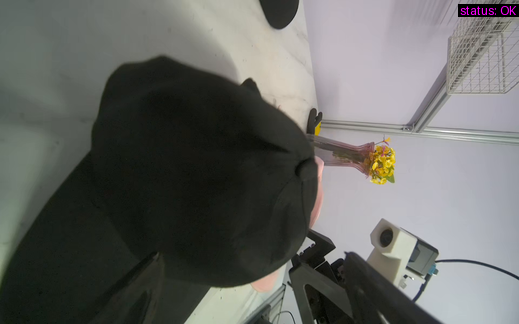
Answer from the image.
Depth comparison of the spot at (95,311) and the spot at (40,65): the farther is the spot at (40,65).
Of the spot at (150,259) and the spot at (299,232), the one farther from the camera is the spot at (299,232).
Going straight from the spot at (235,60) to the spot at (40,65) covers 19.6 cm.
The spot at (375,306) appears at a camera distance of 7.3 cm.
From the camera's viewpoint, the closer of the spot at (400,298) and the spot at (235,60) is the spot at (400,298).
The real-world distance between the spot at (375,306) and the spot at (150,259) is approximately 10.0 cm.
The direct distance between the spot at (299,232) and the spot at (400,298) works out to 7.4 cm.
